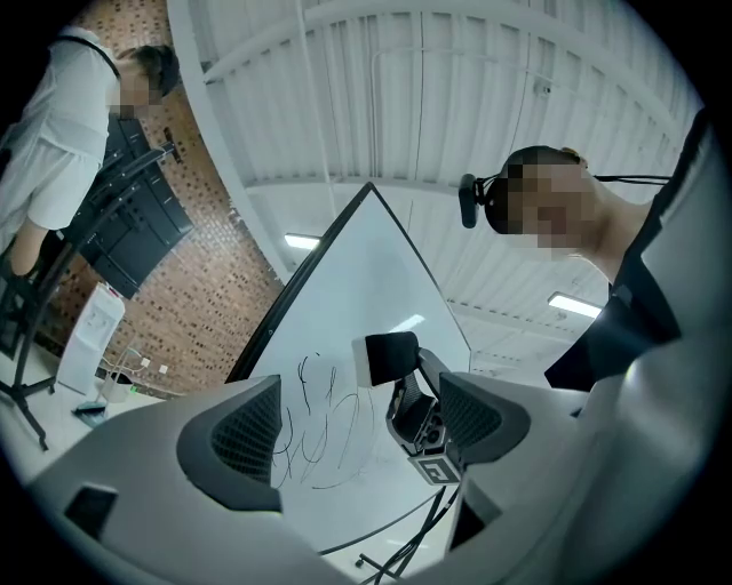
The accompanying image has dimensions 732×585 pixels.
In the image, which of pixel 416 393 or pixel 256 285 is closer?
pixel 416 393

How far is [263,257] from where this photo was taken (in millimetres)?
2523

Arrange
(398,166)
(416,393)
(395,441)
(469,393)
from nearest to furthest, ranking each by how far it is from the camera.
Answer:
(469,393)
(416,393)
(395,441)
(398,166)

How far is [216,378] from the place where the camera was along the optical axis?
2.023 metres

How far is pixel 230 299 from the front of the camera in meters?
2.116

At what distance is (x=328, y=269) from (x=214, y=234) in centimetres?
231.1

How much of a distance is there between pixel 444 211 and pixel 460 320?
2025 millimetres

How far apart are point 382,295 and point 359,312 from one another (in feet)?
0.296

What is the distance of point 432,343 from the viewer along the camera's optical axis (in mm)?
581

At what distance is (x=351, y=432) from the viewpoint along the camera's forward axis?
26.6cm

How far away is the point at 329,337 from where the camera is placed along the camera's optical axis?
10.74 inches

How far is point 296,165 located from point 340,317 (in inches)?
81.95

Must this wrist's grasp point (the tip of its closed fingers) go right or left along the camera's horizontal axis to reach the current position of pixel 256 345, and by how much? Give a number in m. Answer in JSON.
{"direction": "left", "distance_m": 0.139}

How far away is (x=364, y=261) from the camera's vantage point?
1.215ft

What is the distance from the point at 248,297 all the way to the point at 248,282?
0.794ft

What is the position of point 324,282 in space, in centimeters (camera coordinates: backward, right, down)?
(-28.1, -6.5, -1.3)

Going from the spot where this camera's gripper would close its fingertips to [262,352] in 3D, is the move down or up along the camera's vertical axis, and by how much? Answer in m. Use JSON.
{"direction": "down", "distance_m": 0.024}

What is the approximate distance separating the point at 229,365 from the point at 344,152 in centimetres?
332.9

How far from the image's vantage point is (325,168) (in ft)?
4.444

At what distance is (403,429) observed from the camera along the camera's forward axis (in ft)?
0.655

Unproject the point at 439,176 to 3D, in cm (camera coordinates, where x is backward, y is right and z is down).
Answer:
(-130.5, 68.4, -102.6)

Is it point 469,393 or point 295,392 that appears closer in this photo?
point 469,393

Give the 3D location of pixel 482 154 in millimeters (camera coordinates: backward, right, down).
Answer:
(-1014, 962, -1105)

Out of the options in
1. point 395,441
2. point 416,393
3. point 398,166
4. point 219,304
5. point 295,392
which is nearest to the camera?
point 295,392

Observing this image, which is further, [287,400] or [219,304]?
[219,304]

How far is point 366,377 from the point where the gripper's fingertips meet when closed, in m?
0.063

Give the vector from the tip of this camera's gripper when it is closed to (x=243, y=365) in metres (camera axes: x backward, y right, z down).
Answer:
(-0.062, -0.151, 0.036)
